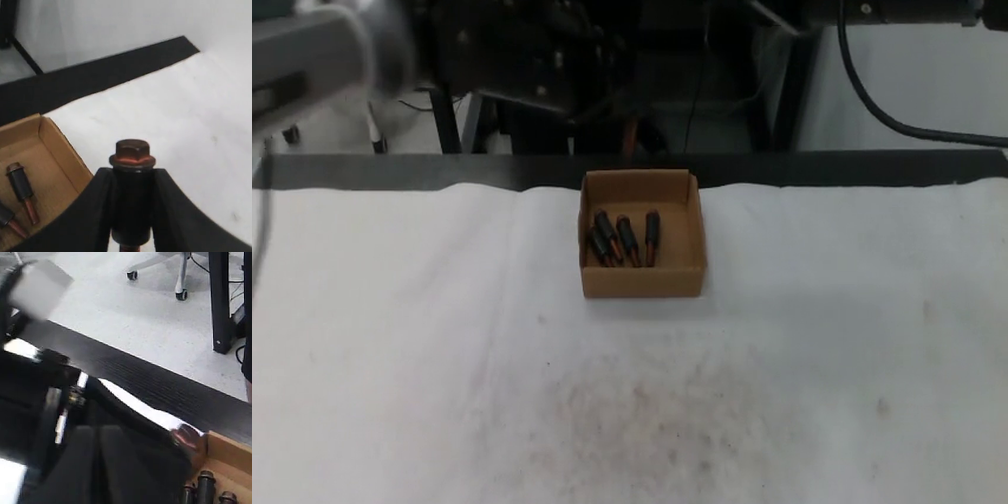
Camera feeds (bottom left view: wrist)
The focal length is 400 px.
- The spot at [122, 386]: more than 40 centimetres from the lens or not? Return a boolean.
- True
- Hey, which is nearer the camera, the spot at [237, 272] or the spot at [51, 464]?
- The spot at [51, 464].
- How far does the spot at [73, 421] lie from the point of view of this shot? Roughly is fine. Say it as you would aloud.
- Twenty-three centimetres.
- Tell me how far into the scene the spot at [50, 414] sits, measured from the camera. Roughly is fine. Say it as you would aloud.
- Twenty-two centimetres.
